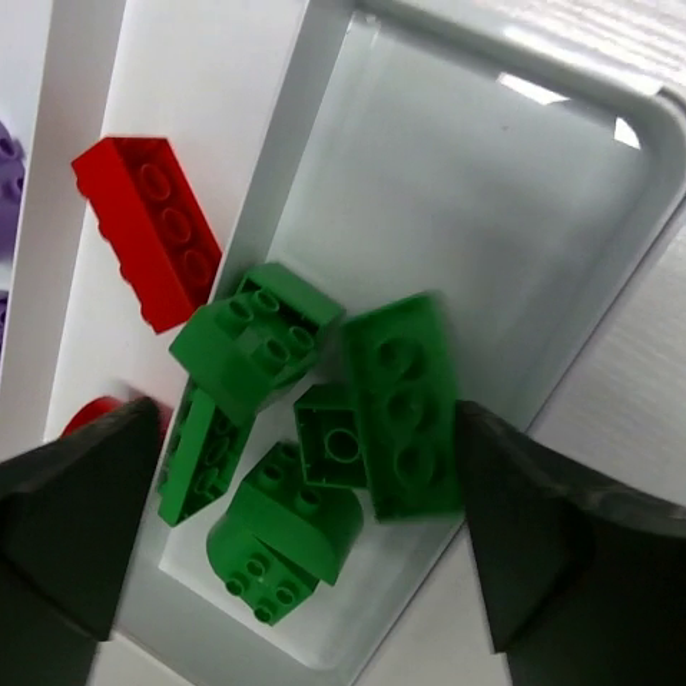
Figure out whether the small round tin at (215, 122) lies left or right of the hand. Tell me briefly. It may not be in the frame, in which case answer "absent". absent
